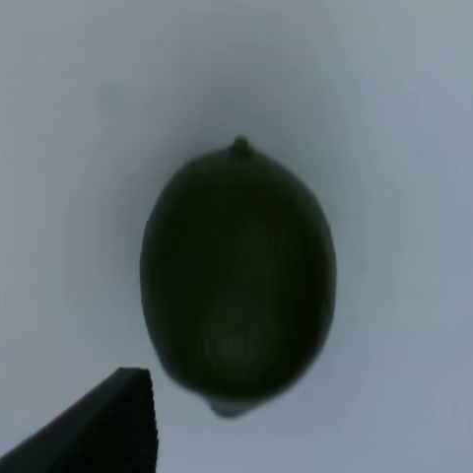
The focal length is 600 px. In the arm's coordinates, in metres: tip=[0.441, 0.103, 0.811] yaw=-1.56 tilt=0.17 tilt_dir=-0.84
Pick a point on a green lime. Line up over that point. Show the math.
Green lime: pixel (236, 281)
Where the gripper would land: (311, 310)
Gap right in the picture ~ -0.020 m
Gap up in the picture ~ 0.010 m
Picture right, in the arm's axes = (cos(yaw), sin(yaw)) = (cos(-1.56), sin(-1.56)) = (0.011, -1.000)
Picture up, in the arm's axes = (-sin(yaw), cos(yaw)) = (1.000, 0.011)
Move = gap right * picture right + gap up * picture up = -0.020 * (0.011, -1.000) + 0.010 * (1.000, 0.011) = (0.010, 0.020) m
Goal = tip + move = (0.441, 0.103) + (0.010, 0.020) = (0.451, 0.123) m
Length of the move = sqrt(0.010**2 + 0.020**2) = 0.022 m
Lined up before moving (within 0.02 m)? 0.022 >= 0.02, so no
